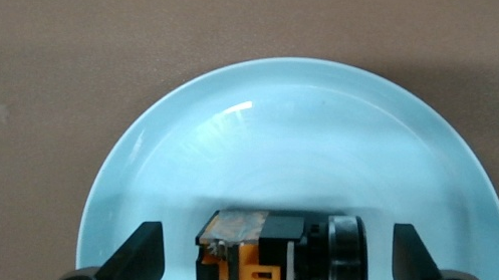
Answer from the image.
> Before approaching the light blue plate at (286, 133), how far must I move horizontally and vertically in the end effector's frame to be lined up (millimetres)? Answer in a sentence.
Aligning the claw with the light blue plate at (286, 133) in the gripper frame takes 3 millimeters to the right and 45 millimeters up.
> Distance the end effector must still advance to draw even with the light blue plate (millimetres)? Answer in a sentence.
The along-axis distance from the fingertips to the light blue plate works out to 14 millimeters.
